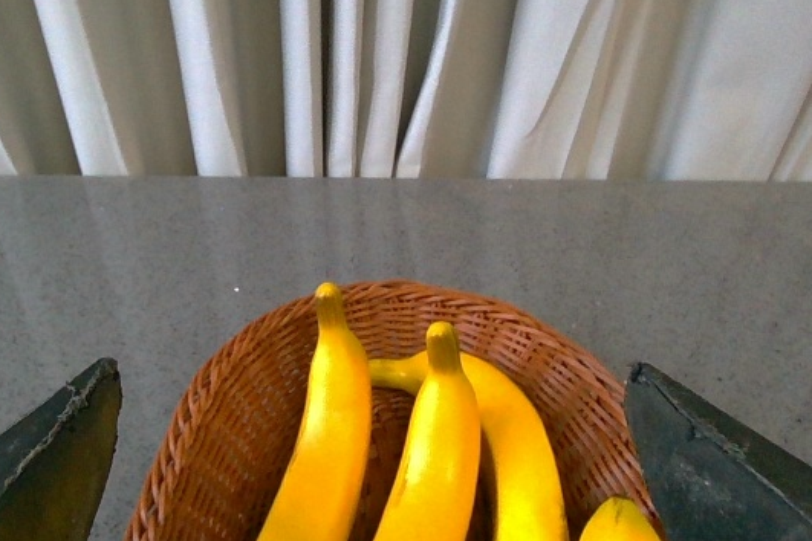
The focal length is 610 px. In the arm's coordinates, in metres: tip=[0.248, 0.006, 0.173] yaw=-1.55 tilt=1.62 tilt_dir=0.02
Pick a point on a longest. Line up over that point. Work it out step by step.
Longest: at (318, 465)
Where the gripper would land: below the picture
Gap right in the picture ≈ -0.014 m
Gap up in the picture ≈ 0.118 m
Picture right, in the arm's axes = (cos(yaw), sin(yaw)) = (cos(-1.55), sin(-1.55)) = (0.021, -1.000)
Picture up, in the arm's axes = (-sin(yaw), cos(yaw)) = (1.000, 0.021)
Move = gap right × picture right + gap up × picture up = -0.014 × (0.021, -1.000) + 0.118 × (1.000, 0.021) = (0.118, 0.016) m
Goal = tip + move = (0.248, 0.006) + (0.118, 0.016) = (0.366, 0.022) m
Length of the move = √(0.118² + 0.016²) = 0.119 m
Lined up already (within 0.02 m)? 0.119 ≥ 0.02, so no
